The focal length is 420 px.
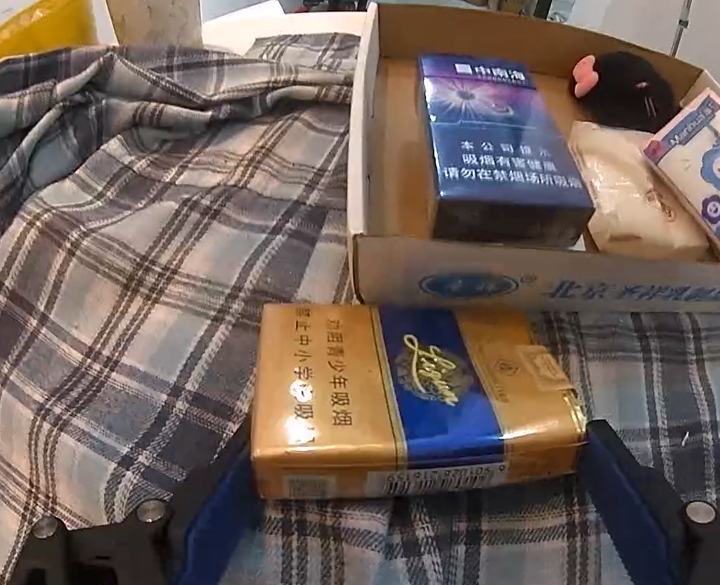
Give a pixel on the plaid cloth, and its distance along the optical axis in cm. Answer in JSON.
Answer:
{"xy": [81, 271], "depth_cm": 14.5}

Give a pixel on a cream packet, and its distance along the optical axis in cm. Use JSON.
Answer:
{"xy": [625, 202], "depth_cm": 15.0}

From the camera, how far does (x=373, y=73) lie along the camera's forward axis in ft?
0.596

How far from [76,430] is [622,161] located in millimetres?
244

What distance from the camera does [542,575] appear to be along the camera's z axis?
93 mm

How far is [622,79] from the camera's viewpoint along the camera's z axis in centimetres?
17.9

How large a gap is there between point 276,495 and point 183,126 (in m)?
0.185

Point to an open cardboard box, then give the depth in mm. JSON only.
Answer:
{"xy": [564, 284], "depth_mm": 123}

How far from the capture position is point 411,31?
217 mm

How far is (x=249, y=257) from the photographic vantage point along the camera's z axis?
0.160m

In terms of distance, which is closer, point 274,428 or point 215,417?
point 274,428

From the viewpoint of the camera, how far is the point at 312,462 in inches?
3.40

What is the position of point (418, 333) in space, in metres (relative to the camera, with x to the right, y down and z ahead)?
(0.017, 0.012, 0.121)

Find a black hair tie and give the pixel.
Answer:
(625, 84)

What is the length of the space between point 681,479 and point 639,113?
0.600ft

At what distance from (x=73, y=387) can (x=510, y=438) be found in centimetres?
14.5

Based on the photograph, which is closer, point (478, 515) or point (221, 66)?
point (478, 515)

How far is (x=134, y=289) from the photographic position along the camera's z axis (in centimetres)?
15.0

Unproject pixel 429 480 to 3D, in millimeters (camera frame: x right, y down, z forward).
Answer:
(15, 44, 91)

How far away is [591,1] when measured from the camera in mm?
1056

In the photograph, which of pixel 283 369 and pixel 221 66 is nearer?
pixel 283 369

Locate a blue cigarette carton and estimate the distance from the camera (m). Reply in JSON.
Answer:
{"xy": [495, 146], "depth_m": 0.126}
